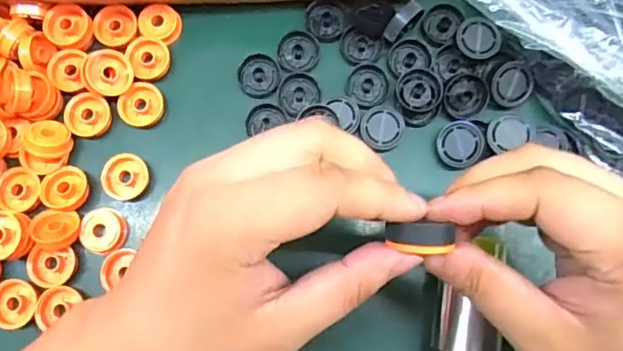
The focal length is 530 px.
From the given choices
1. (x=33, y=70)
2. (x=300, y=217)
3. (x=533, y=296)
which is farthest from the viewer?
(x=33, y=70)

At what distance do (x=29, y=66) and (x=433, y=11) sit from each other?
23.7 centimetres

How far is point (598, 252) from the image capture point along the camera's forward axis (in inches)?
6.90

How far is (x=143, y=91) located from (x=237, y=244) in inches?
6.58

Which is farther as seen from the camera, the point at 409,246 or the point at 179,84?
the point at 179,84

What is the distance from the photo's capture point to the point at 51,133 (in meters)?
0.294

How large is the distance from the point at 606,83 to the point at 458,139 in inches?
3.01

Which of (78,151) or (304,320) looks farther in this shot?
(78,151)

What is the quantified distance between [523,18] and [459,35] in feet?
0.123

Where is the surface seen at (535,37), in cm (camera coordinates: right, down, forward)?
(11.7, -7.2, 27.9)

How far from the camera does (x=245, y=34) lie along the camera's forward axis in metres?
0.319

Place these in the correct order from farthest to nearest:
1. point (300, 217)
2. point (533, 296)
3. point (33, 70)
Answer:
1. point (33, 70)
2. point (533, 296)
3. point (300, 217)

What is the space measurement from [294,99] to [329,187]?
5.75 inches

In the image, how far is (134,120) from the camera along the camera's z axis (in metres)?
0.304

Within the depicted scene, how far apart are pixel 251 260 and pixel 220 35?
185 millimetres

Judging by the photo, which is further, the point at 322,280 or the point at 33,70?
the point at 33,70

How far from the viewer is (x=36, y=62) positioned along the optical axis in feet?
0.978

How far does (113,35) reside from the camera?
31.3cm

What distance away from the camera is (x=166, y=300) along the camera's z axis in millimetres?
180

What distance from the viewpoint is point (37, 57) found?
29.9 cm

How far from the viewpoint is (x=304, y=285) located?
0.631 ft

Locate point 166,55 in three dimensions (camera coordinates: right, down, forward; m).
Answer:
(-0.086, -0.071, 0.311)

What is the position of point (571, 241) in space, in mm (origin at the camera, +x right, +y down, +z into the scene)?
(86, 22, 179)
